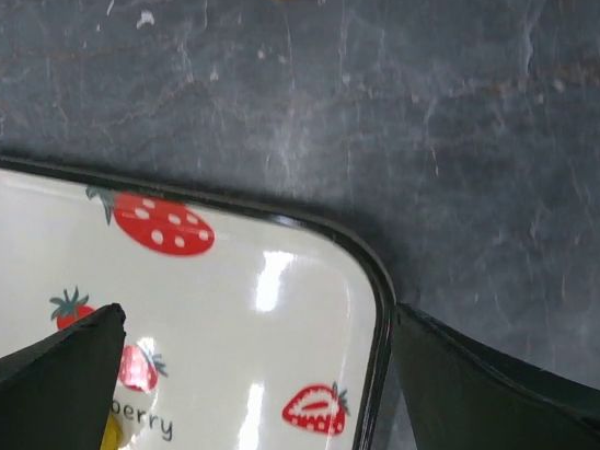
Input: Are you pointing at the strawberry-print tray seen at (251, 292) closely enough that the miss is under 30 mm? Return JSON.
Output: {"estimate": false}
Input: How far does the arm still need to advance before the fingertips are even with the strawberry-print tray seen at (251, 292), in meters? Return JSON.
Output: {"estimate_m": 0.063}
